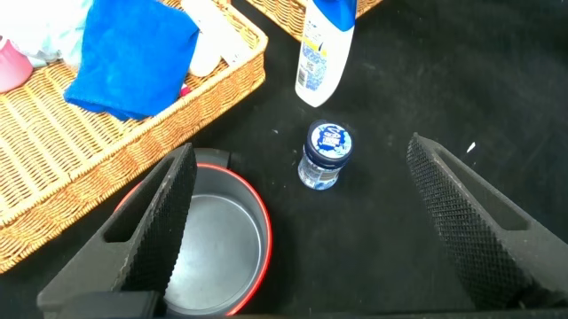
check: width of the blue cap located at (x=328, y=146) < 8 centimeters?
Yes.
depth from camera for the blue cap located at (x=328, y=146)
About 28.1 centimeters.
